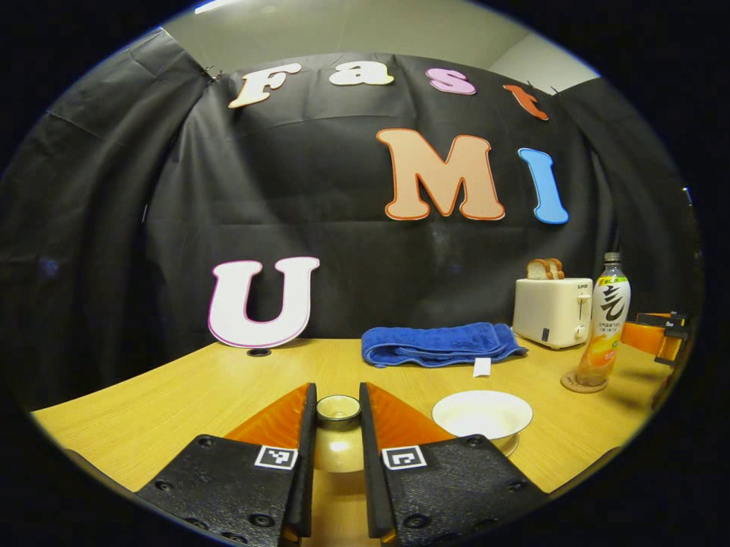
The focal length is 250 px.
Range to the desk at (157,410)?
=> 6.1 inches
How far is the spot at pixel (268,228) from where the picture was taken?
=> 24.4 inches
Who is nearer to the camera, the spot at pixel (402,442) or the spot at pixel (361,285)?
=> The spot at pixel (402,442)
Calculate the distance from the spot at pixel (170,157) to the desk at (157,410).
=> 30.0 inches
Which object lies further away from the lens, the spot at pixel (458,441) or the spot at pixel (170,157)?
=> The spot at pixel (170,157)
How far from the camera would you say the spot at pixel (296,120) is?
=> 23.8 inches
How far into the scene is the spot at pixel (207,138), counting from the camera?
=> 22.2 inches
